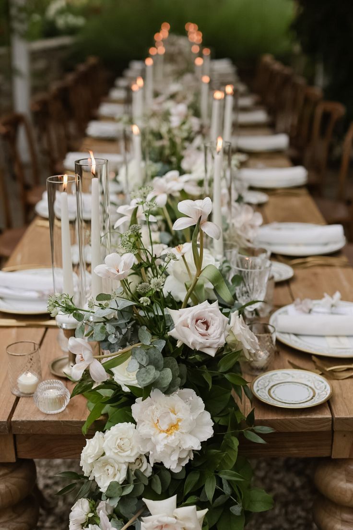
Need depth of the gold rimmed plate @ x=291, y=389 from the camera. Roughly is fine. 2.2 m.
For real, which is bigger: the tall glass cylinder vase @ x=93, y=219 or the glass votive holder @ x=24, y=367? The tall glass cylinder vase.
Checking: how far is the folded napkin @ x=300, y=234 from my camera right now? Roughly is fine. 3.0 m.
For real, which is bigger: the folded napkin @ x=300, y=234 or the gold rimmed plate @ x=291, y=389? The folded napkin.
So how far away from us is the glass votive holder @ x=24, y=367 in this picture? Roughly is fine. 2.2 m.
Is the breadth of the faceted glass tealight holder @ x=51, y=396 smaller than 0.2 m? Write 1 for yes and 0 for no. 1
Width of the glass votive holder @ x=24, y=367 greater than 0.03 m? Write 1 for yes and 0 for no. 1
